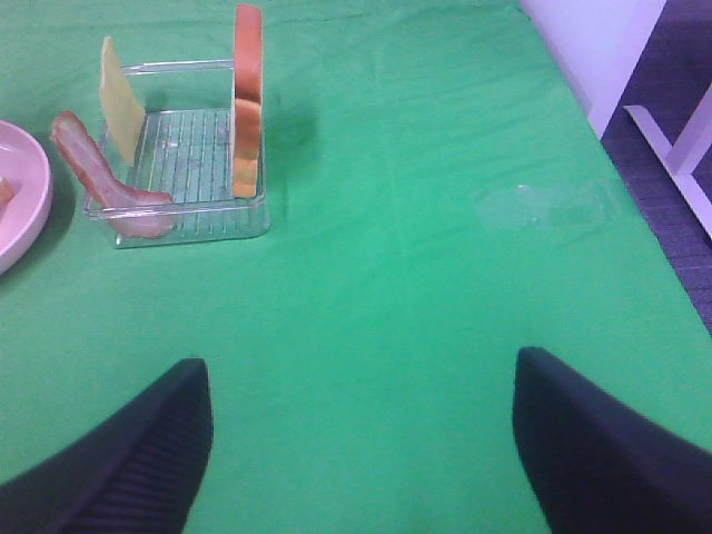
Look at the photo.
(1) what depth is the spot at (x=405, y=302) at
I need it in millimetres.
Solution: 411 mm
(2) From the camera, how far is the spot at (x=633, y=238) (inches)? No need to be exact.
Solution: 18 in
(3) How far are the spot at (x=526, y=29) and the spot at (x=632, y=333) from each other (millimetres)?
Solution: 403 mm
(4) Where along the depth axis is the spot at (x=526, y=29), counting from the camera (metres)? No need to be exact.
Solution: 0.65 m
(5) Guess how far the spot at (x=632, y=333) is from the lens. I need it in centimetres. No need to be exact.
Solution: 40 cm
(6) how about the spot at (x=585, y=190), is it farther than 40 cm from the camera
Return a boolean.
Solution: True
